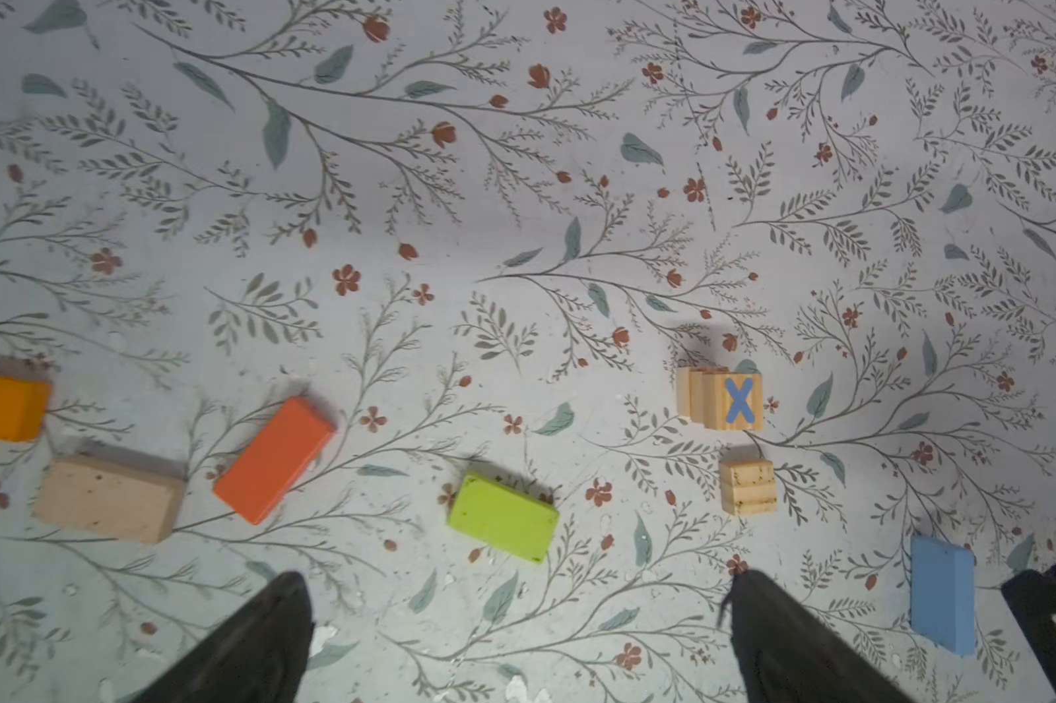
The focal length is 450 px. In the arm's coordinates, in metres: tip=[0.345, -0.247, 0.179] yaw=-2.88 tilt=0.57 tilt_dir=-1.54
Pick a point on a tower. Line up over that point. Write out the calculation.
Tower: at (728, 401)
Going straight down, the gripper lands at: (479, 459)
Error right in the image: about 0.138 m
Error up in the image: about 0.032 m
Image right, in the arm's axes = (cos(yaw), sin(yaw)) = (cos(-2.88), sin(-2.88)) = (-0.966, -0.259)
Image up, in the arm's axes = (-sin(yaw), cos(yaw)) = (0.259, -0.966)
Move = error right * image right + error up * image up = 0.138 * (-0.966, -0.259) + 0.032 * (0.259, -0.966) = (-0.125, -0.067) m
Goal = tip + move = (0.345, -0.247) + (-0.125, -0.067) = (0.220, -0.314) m
Distance to move = sqrt((-0.125)^2 + (-0.067)^2) = 0.142 m
Lined up to begin with (within 0.02 m)? 0.142 >= 0.02, so no
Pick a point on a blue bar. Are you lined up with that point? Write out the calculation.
Blue bar: at (942, 592)
Going straight down, the gripper lands at: (479, 459)
Error right in the image: about 0.302 m
Error up in the image: about -0.086 m
Image right, in the arm's axes = (cos(yaw), sin(yaw)) = (cos(-2.88), sin(-2.88)) = (-0.966, -0.259)
Image up, in the arm's axes = (-sin(yaw), cos(yaw)) = (0.259, -0.966)
Move = error right * image right + error up * image up = 0.302 * (-0.966, -0.259) + (-0.086) * (0.259, -0.966) = (-0.314, 0.005) m
Goal = tip + move = (0.345, -0.247) + (-0.314, 0.005) = (0.031, -0.242) m
Distance to move = sqrt((-0.314)^2 + 0.005^2) = 0.314 m
Lined up (within 0.02 m)? 0.314 >= 0.02, so no
